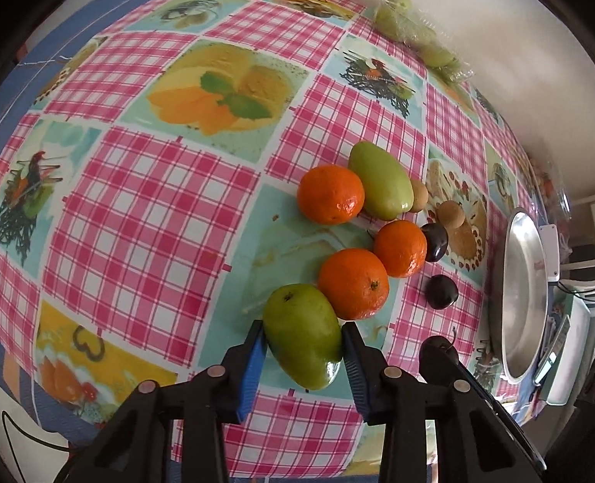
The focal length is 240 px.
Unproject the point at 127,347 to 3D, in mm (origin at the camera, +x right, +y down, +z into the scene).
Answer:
(-98, 58, 99)

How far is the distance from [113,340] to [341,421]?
0.156m

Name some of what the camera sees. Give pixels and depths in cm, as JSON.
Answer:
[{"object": "orange", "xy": [353, 284], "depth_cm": 11.2}, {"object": "green mango", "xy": [302, 336], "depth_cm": 9.6}, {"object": "tabletop", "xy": [143, 209], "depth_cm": 11.8}]

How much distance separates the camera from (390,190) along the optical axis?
0.131 metres

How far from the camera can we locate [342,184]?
0.120 m

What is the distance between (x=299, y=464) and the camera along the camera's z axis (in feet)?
0.353

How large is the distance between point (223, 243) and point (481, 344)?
0.892ft

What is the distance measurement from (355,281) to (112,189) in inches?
6.06

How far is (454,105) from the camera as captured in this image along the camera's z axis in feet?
0.798

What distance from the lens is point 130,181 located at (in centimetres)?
11.7

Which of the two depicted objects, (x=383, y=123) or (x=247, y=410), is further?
(x=383, y=123)

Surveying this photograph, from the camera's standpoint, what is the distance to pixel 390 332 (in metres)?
0.150

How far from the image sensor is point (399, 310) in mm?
155

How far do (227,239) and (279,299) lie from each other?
4.8cm

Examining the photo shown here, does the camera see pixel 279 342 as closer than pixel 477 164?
Yes

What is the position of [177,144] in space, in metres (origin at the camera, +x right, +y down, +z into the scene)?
(-0.077, -0.065, 0.130)

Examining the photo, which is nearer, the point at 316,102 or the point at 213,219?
the point at 213,219

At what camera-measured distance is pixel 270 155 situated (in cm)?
14.7
